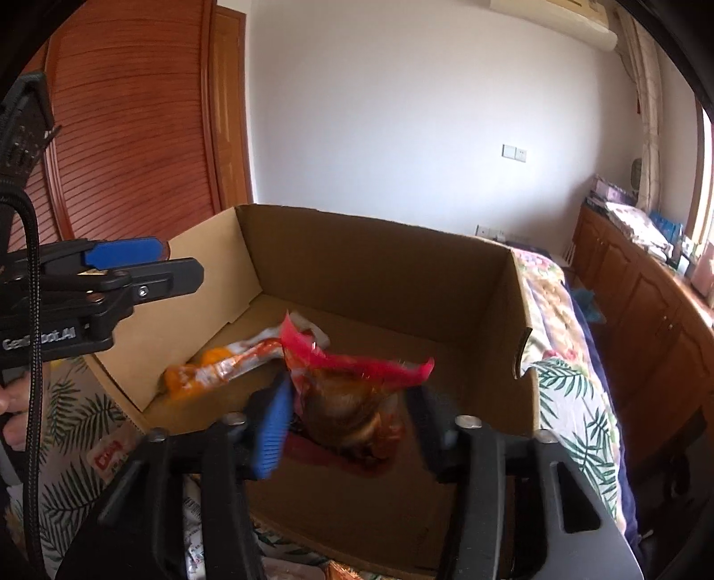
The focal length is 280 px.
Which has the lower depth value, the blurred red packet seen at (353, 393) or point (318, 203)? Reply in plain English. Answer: Of the blurred red packet seen at (353, 393) and point (318, 203), the camera is closer to the blurred red packet seen at (353, 393).
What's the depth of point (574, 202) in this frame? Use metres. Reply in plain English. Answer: Point (574, 202) has a depth from the camera of 1.361 m.
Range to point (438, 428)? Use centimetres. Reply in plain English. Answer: The depth of point (438, 428) is 7.0 cm.
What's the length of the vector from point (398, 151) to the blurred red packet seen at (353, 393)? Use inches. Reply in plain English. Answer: The segment joining point (398, 151) and the blurred red packet seen at (353, 393) has a length of 73.4 in.
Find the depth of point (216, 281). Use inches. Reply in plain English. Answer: Measured from the camera, point (216, 281) is 11.0 in away.
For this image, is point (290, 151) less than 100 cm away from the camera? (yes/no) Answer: no
